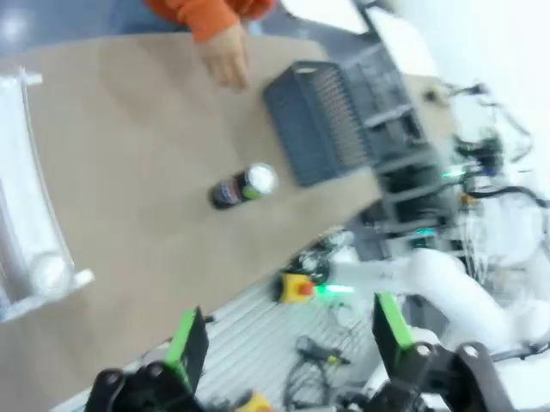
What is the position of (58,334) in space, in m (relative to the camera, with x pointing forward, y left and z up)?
(0.364, 0.339, -0.171)

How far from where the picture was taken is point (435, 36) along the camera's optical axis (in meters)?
3.193

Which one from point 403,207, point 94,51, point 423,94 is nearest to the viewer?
point 94,51

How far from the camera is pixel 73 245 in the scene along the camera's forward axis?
0.411 meters

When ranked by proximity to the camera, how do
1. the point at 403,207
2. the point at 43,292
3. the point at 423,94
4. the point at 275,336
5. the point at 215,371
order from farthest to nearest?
1. the point at 403,207
2. the point at 423,94
3. the point at 275,336
4. the point at 215,371
5. the point at 43,292

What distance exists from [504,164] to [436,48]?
11.658 ft

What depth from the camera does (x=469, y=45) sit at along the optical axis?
294.0cm

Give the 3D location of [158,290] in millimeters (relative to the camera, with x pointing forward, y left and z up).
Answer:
(498, 211, -118)

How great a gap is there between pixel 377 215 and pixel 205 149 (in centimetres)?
246.5

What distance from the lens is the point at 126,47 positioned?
1.685ft

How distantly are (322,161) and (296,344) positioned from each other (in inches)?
20.75

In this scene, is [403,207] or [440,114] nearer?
[440,114]

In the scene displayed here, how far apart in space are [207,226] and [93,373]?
1.127 ft

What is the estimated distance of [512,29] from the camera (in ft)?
8.023

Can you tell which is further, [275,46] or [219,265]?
[275,46]

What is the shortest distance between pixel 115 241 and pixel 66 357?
0.208 meters

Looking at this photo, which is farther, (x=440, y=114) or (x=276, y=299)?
(x=440, y=114)

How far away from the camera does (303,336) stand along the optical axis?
2.911 feet

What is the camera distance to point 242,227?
0.644 metres

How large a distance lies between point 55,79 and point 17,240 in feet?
0.960

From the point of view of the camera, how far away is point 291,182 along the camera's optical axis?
76.5 cm

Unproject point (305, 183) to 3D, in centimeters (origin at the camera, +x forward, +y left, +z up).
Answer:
(76.6, -6.0, 9.7)

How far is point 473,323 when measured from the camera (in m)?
0.640
